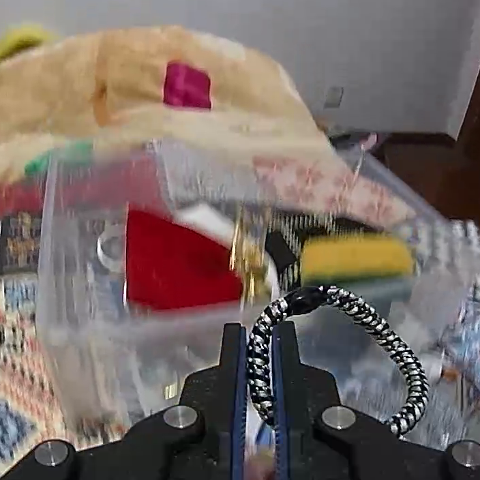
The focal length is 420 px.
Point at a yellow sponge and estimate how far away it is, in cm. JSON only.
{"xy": [354, 257], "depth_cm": 23.2}
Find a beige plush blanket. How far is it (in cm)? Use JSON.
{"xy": [43, 103], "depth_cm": 57.2}
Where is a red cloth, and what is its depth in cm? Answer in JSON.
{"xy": [180, 267], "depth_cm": 22.3}
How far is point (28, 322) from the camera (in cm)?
22.7
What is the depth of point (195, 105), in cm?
66.5
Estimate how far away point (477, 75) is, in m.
1.97
